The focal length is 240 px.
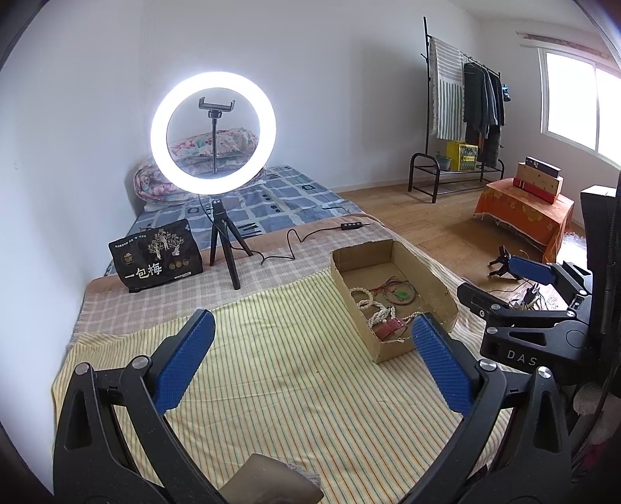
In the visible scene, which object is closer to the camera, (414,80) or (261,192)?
(261,192)

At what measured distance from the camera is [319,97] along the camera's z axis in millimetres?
1574

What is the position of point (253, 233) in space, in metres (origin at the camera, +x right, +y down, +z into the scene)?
(-0.193, -0.039, 0.784)

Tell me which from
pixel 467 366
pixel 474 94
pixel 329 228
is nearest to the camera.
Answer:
pixel 467 366

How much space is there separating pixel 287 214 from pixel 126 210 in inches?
32.06

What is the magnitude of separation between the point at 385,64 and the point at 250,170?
1950 mm

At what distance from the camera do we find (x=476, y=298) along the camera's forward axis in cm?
14.5

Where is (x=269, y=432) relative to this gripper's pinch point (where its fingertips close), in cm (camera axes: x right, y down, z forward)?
(-5.6, 22.1, 11.8)

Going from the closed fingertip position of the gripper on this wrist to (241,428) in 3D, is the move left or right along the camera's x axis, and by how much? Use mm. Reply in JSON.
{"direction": "left", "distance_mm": 97}

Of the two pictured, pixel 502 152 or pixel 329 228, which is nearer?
pixel 329 228

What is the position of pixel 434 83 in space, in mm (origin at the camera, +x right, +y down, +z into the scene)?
(1007, -1321, 1429)

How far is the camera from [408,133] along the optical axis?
2.00 m

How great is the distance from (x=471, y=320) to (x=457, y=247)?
0.98 metres

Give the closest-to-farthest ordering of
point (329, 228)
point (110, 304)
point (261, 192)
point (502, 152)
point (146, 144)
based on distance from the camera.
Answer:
point (110, 304) < point (329, 228) < point (261, 192) < point (146, 144) < point (502, 152)

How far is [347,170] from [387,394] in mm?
1901

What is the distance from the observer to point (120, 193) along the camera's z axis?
2.811 ft

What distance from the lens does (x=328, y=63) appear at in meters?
1.45

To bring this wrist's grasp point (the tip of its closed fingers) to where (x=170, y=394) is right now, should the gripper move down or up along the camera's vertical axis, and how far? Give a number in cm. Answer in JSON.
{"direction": "down", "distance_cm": 2.1}

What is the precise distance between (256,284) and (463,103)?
7.699 ft

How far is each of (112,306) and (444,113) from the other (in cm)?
237.2

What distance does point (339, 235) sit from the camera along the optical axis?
2.313 ft

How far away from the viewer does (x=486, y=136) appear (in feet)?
5.26

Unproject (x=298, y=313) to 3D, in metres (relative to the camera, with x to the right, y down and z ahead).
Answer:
(-0.025, 0.133, 0.447)

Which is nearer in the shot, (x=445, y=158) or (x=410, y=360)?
(x=410, y=360)

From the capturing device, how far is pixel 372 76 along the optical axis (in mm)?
1604

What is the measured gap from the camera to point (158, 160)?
382 millimetres

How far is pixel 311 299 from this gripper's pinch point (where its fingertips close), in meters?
0.36
